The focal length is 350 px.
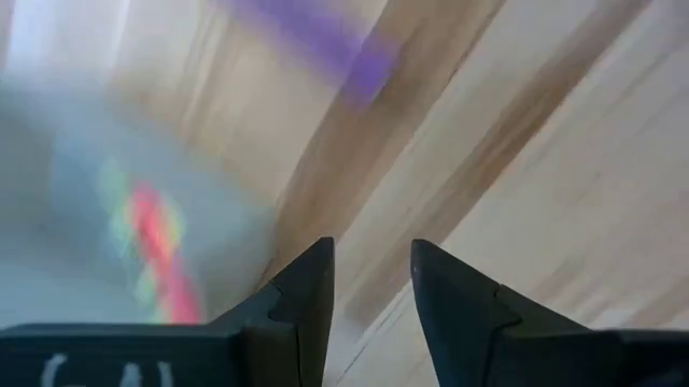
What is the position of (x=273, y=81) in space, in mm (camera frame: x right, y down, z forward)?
(-39, -62, 186)

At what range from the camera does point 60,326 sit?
3.4 centimetres

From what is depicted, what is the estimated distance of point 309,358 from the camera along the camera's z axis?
6.6 centimetres

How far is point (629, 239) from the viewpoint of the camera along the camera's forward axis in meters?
0.153

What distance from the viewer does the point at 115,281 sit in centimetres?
24.3

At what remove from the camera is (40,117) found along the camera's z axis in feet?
0.728

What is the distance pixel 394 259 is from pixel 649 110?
12.9 centimetres

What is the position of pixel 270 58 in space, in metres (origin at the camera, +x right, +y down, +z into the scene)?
(-0.040, -0.073, 0.183)

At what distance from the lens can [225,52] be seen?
0.622 ft

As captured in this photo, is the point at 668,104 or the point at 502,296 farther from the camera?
the point at 668,104

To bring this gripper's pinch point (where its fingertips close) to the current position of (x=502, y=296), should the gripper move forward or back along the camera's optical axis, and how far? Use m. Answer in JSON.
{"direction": "back", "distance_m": 0.040}

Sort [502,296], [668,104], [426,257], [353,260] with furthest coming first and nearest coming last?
[353,260]
[668,104]
[426,257]
[502,296]

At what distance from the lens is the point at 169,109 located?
0.692 feet

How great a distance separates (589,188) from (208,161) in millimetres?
201

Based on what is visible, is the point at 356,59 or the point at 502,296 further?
the point at 356,59

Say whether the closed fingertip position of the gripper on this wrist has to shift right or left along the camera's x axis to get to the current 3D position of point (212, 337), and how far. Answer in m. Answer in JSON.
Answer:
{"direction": "left", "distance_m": 0.023}

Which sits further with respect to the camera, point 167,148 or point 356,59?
point 167,148

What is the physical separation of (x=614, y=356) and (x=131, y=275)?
0.272 metres

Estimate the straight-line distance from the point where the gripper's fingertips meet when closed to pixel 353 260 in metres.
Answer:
0.091

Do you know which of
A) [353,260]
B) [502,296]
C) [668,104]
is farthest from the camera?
[353,260]

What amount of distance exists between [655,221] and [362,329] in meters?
0.154

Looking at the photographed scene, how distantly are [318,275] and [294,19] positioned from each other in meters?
0.145

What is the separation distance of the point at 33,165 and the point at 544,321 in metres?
0.311

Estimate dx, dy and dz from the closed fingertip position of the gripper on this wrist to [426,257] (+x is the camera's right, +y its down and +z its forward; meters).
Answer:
(0.011, -0.003, -0.018)

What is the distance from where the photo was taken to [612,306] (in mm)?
163

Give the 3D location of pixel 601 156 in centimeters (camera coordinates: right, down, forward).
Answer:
(10.9, -1.7, 14.8)

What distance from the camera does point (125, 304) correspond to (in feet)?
0.782
